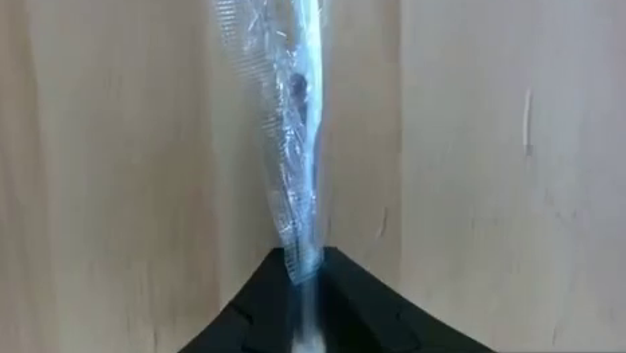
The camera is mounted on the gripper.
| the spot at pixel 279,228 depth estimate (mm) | 96 |
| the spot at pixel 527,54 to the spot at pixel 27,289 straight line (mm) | 130 |
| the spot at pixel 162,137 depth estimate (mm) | 96 |
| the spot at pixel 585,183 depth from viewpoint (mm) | 105 |
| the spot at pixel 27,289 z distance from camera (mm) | 99 |
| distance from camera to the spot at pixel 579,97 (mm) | 102 |
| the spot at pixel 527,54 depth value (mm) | 101 |
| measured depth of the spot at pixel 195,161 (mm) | 97 |
